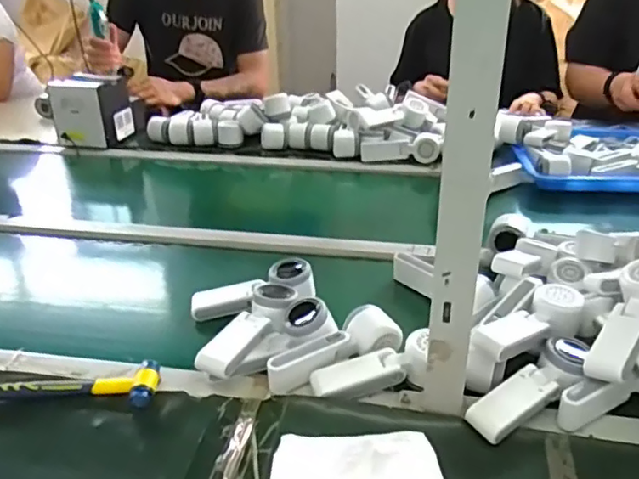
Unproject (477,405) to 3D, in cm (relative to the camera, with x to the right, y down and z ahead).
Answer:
(16.2, 17.0, 59.6)

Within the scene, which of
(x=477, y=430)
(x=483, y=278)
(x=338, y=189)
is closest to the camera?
(x=477, y=430)

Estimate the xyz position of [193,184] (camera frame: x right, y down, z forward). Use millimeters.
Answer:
(-406, -177, 1905)

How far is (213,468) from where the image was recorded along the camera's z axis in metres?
0.582

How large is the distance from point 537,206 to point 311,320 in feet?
2.275

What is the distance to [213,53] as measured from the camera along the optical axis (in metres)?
1.723

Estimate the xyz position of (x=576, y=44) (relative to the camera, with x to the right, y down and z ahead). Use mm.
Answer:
(762, -578, 1711)

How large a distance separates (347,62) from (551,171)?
5.506 feet

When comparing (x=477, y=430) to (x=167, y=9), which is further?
(x=167, y=9)

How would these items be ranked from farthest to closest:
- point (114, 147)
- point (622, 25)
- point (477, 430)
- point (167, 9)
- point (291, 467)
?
point (167, 9), point (622, 25), point (114, 147), point (477, 430), point (291, 467)

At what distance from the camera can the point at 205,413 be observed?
2.124 feet

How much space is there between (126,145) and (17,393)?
88.4 cm

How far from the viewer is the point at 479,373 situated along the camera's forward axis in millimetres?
625

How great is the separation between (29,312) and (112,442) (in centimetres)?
101.1

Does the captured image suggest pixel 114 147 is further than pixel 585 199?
Yes

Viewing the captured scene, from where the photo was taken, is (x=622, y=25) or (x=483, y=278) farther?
(x=622, y=25)

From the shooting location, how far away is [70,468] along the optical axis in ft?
1.945

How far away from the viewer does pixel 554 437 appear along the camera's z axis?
1.941ft

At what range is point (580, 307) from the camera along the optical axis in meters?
0.677

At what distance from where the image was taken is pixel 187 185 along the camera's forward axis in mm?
1889

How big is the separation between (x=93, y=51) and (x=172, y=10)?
0.350 metres

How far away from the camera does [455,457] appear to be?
56.6 cm

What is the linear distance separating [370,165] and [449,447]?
0.787m
